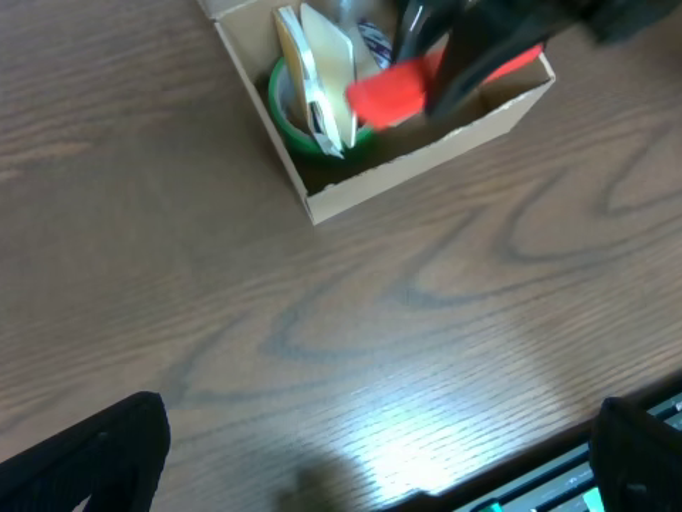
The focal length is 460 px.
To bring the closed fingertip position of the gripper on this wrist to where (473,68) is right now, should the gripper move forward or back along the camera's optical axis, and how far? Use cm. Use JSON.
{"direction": "forward", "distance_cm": 8.4}

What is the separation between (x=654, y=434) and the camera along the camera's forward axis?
0.072 meters

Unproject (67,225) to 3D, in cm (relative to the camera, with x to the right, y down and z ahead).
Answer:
(-22.4, -2.5, 39.6)

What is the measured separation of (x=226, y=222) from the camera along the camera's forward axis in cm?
39.4

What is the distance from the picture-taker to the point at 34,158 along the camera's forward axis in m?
0.403

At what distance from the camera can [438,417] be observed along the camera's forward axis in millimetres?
373

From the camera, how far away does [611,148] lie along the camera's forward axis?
398 millimetres

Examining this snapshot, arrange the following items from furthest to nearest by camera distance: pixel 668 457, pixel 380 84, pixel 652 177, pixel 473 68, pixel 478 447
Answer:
pixel 652 177
pixel 478 447
pixel 380 84
pixel 473 68
pixel 668 457

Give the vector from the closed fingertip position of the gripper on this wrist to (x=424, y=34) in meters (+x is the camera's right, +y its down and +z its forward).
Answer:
(0.029, -0.129, 0.102)

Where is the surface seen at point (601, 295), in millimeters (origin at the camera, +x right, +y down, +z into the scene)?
(226, 34, 382)

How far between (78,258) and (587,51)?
48.1 centimetres

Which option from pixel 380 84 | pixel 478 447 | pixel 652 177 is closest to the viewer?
pixel 380 84

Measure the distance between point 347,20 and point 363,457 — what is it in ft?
1.098

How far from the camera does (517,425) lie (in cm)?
37.1

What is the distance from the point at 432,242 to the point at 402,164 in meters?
0.097

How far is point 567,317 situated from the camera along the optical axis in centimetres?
38.1

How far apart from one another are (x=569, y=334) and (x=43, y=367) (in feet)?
1.415

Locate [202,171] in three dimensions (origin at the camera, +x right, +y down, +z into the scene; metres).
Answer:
(-0.116, -0.071, 0.400)

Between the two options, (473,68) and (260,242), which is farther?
(260,242)

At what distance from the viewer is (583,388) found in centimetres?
37.3

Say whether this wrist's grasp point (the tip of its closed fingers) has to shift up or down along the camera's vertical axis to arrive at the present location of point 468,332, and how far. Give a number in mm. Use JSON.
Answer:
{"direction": "down", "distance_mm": 30}

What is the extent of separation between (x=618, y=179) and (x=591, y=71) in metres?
0.104

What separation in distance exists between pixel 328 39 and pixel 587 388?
1.116 feet

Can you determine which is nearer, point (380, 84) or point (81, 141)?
point (380, 84)

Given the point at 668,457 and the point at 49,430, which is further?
the point at 49,430

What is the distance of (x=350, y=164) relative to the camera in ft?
1.299

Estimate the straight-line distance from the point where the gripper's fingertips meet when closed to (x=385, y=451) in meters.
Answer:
0.304
